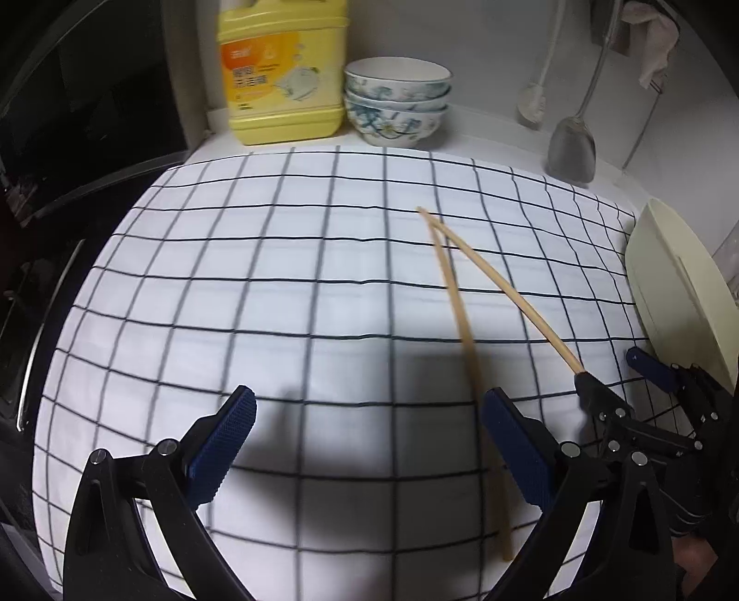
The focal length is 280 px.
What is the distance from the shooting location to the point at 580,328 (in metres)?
0.177

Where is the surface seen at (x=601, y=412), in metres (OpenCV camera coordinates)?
(0.139, 0.062, 0.119)

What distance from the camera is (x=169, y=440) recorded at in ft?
0.208

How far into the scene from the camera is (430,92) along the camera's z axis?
21.4 cm

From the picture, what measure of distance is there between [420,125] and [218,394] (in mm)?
297

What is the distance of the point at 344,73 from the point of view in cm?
23.0

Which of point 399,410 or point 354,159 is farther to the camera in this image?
point 354,159

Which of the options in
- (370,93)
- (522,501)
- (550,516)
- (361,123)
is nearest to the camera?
(550,516)

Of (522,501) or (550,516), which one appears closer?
(550,516)

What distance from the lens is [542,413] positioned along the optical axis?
0.142 m

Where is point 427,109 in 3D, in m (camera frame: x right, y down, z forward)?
(0.059, -0.203, 0.233)

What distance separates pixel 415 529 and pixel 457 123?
17.78 inches

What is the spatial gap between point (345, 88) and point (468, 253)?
0.750 feet

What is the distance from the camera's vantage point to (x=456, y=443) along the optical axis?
13.2cm

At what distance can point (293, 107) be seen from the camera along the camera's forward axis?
247mm

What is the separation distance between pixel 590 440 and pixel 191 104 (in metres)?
0.538

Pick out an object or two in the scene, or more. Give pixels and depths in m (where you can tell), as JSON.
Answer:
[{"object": "black-checked white cloth", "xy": [277, 324], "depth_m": 0.162}, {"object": "yellow detergent jug", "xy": [282, 74], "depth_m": 0.210}, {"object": "cream tray", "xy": [670, 287]}, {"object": "dark stove", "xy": [69, 162]}]

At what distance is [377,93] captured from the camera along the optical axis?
8.57 inches
